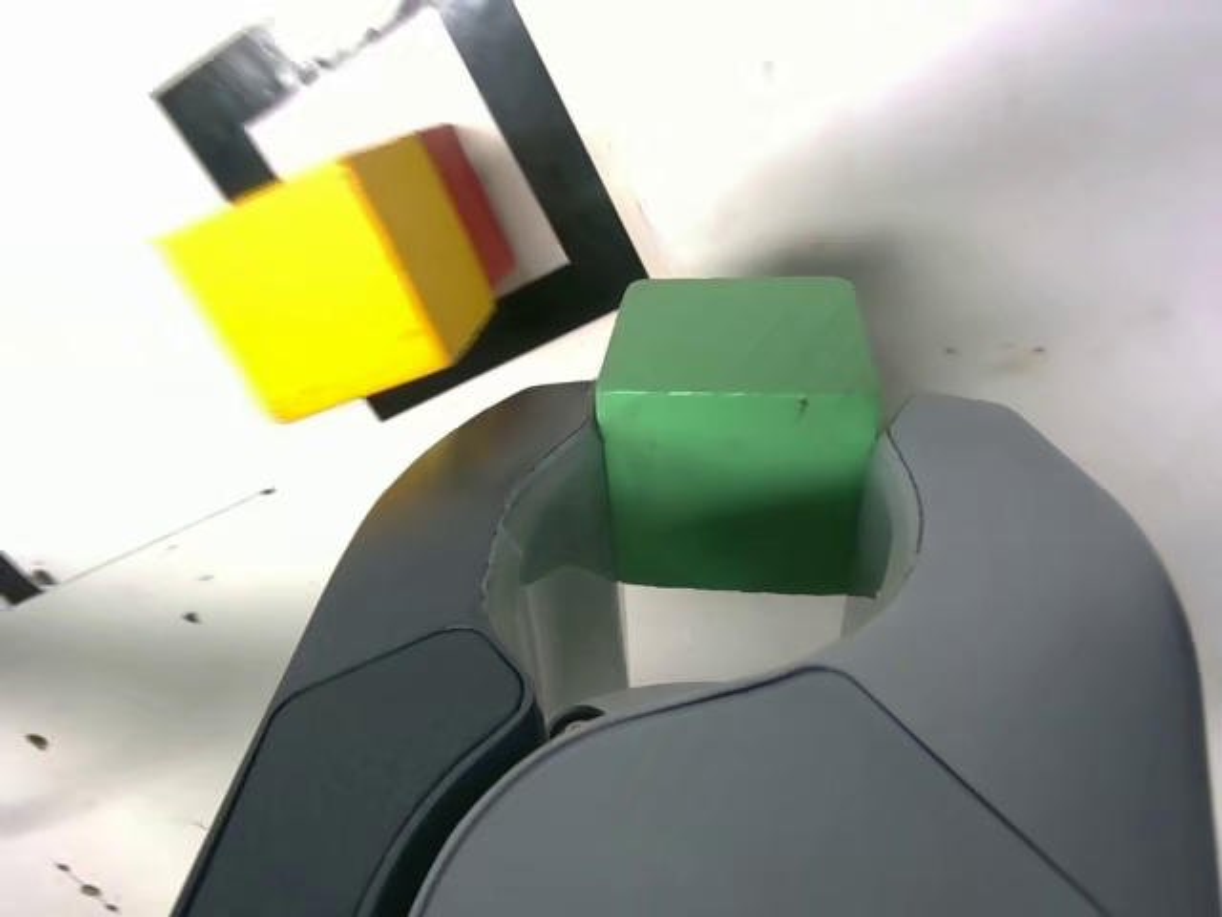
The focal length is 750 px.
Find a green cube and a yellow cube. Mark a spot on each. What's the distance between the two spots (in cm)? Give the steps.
Green cube: at (736, 402), depth: about 9.9 cm
Yellow cube: at (340, 281), depth: about 13.1 cm
Difference in the image plane: about 6.8 cm
Depth difference = 13.1 - 9.9 = 3.2 cm
Straight-line distance = sqrt(difference in the image plane^2 + depth difference^2) = sqrt(6.8^2 + 3.2^2) = 7.5 cm
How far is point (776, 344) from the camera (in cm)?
10.7
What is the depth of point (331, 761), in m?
0.065
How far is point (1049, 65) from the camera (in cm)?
17.5
